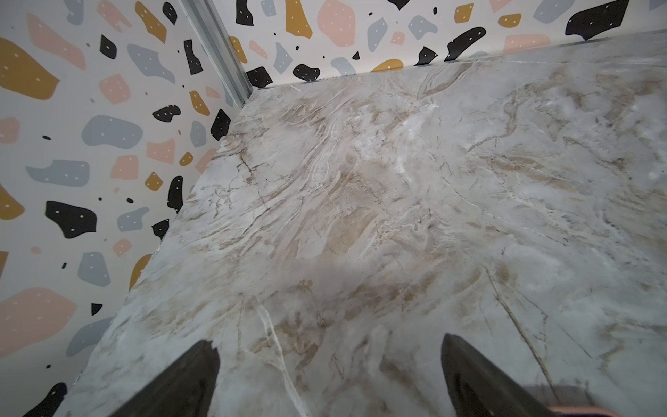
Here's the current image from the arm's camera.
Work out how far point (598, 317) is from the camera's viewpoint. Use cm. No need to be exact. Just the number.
14
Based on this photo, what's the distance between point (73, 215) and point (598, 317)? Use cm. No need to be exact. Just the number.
44
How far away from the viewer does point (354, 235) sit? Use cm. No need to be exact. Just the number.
21
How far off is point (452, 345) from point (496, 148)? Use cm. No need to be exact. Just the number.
21
